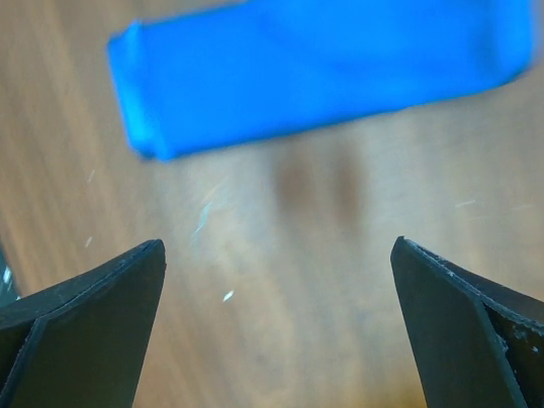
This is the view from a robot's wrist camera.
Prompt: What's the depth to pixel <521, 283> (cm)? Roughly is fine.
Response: Its depth is about 26 centimeters.

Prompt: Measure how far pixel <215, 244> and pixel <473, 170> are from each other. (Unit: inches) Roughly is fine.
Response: approx 7 inches

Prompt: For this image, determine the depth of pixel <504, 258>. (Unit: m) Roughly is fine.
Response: That's 0.26 meters.

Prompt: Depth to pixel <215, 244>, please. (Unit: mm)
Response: 287 millimeters or so.

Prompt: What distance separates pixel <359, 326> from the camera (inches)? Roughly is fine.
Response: Its depth is about 11 inches.

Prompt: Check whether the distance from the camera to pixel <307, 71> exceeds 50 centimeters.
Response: nope

